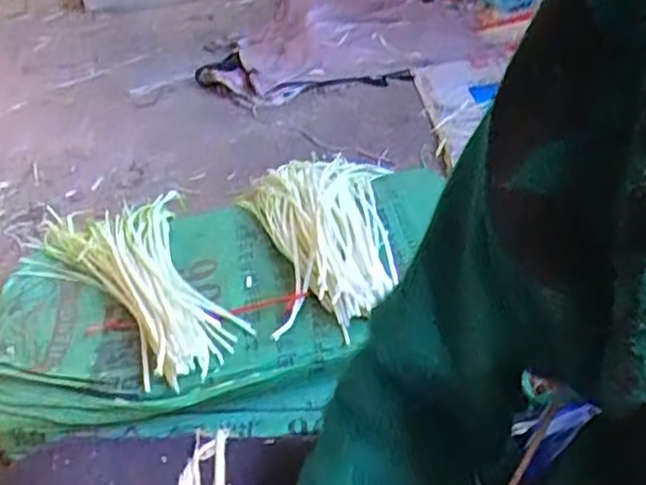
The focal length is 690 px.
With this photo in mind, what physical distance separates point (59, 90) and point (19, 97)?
10.5 centimetres

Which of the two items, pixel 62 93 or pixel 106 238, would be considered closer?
pixel 106 238

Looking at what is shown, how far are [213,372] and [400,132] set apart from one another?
2.989ft

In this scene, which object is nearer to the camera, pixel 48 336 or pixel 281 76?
pixel 48 336

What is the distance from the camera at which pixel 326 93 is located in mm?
1764

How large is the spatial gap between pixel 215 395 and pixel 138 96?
1.147 meters

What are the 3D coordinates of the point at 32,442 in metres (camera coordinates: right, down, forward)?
(-0.322, 0.221, 0.764)

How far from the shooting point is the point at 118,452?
1.344 ft

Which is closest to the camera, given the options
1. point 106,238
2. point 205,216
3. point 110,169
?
point 106,238

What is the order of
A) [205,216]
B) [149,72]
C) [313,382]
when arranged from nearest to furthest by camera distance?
[313,382], [205,216], [149,72]

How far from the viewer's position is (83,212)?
1332 mm

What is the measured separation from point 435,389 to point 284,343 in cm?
49.4

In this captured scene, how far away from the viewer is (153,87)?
1850 mm

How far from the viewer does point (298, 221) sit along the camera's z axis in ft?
3.165

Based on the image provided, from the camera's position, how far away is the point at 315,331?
818 millimetres

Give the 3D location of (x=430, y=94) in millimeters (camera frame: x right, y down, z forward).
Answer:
(261, -360, 1681)

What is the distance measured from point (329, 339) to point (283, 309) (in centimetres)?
7.2

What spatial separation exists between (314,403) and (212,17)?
154.0 cm

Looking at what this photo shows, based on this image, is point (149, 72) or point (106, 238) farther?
point (149, 72)

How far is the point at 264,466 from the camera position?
407 mm

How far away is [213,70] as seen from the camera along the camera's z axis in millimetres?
1898

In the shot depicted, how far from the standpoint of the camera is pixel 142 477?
39.5 centimetres

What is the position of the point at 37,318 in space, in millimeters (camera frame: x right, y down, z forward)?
(-360, 96, 872)
